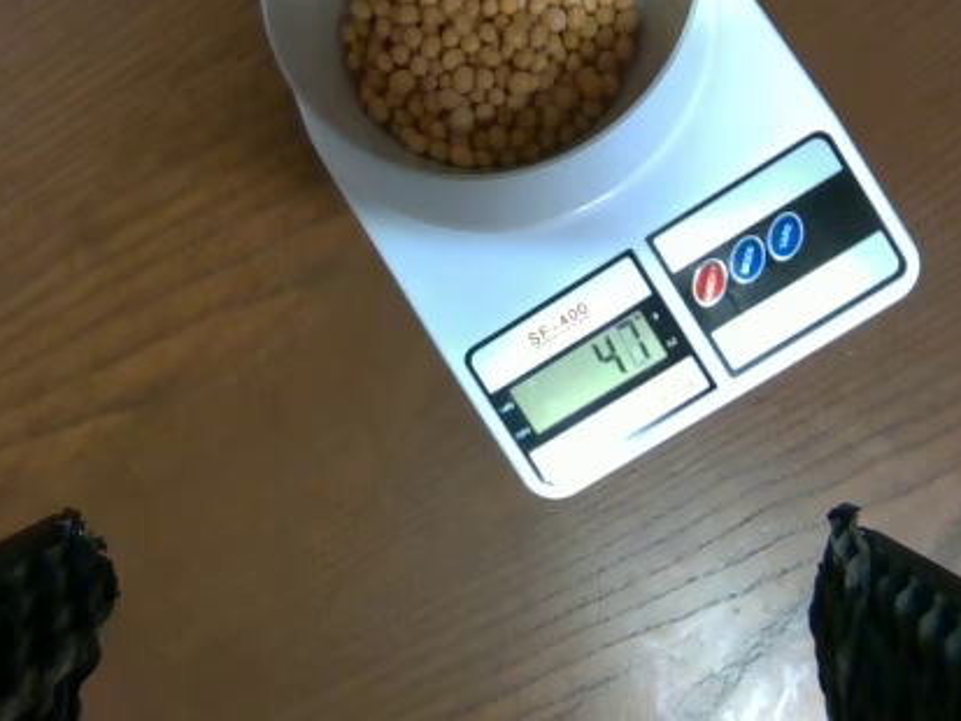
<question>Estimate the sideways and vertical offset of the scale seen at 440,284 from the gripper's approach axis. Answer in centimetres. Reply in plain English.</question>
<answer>The sideways and vertical offset from the gripper's axis to the scale seen at 440,284 is 0.8 cm left and 3.7 cm down.</answer>
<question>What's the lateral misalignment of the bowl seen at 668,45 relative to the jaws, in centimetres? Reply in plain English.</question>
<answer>The sideways correction needed to align the end effector with the bowl seen at 668,45 is 5.4 cm right.</answer>
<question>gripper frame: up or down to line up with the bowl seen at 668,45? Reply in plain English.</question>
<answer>In gripper coordinates, pointing straight at the bowl seen at 668,45 requires the gripper to move up.</answer>
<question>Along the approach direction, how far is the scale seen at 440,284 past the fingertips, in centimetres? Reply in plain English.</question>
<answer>In the pointing direction, the distance still to close between the jaws and the scale seen at 440,284 is 16.6 cm.</answer>
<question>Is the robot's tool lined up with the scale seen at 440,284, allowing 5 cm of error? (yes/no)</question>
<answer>yes</answer>
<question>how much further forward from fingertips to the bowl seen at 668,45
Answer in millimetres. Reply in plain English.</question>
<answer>The fingertips would draw level with the bowl seen at 668,45 after a forward move of 138 mm.</answer>
